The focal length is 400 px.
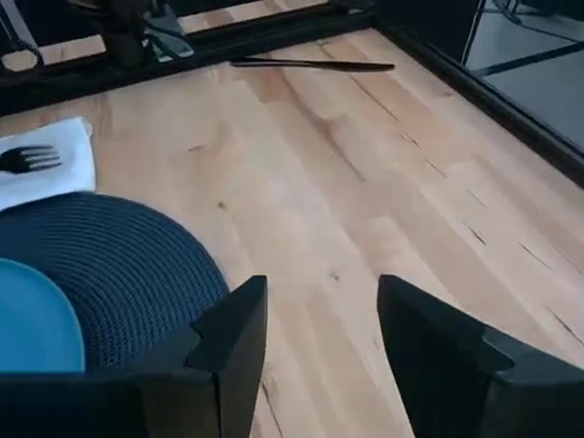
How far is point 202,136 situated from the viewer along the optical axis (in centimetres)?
45.3

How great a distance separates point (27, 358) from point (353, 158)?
33.5 centimetres

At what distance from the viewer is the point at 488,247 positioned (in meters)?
0.337

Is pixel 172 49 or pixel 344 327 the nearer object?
pixel 344 327

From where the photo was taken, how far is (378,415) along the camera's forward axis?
0.253 metres

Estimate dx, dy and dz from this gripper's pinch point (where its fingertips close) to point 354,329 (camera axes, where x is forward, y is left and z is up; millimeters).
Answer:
(183, -38, -62)

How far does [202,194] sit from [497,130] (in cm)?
32.8

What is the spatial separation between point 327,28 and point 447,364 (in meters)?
0.621

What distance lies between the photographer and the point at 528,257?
1.079 feet

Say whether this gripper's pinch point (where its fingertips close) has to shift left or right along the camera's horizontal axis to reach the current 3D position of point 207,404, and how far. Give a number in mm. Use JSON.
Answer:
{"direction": "left", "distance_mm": 19}

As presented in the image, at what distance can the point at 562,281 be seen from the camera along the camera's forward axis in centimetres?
31.2

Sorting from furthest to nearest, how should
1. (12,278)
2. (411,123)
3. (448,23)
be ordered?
(448,23)
(411,123)
(12,278)

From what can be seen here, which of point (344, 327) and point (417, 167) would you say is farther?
point (417, 167)

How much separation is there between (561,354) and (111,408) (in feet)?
1.063

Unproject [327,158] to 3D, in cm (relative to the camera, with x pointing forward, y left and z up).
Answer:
(41.9, -3.8, 6.4)

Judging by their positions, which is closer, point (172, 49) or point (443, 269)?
point (443, 269)

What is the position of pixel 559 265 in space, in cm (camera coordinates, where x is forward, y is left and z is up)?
(32.2, -21.7, -3.8)

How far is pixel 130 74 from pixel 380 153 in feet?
1.163

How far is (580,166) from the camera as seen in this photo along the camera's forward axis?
37.5 cm

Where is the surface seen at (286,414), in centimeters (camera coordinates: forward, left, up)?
(25.5, 0.4, -12.7)

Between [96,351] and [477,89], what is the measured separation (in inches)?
18.67

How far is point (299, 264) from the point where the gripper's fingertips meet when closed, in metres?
0.224

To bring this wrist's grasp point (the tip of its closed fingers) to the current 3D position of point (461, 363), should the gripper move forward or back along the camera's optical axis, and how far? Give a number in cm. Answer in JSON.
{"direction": "back", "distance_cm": 4.4}

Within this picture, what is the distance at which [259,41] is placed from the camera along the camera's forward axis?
0.575 metres

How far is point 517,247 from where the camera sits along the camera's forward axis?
1.101 feet

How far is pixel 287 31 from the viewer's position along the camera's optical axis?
0.594 metres

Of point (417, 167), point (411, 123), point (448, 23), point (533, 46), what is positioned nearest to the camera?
point (417, 167)
